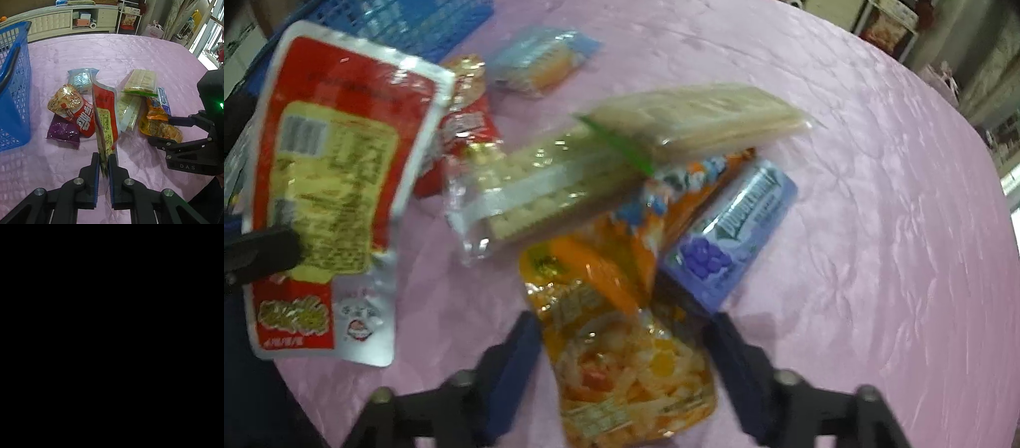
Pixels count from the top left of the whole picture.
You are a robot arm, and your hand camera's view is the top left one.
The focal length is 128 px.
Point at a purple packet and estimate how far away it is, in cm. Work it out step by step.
Location: (63, 130)
Edge pixels: (62, 141), (69, 121)
Size in pixels = sqrt((69 - 62)^2 + (141 - 121)^2) = 21 px
Actual size ≈ 3.0 cm
Distance = focal length * actual size / size in pixels = 128 * 3.0 / 21 = 18.3 cm
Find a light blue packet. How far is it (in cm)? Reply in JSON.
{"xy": [80, 79], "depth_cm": 21.2}
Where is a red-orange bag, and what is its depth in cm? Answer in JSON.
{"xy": [72, 108], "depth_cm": 17.9}
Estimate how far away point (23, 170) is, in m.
0.141
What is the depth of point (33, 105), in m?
0.197
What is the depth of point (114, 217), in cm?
12.8
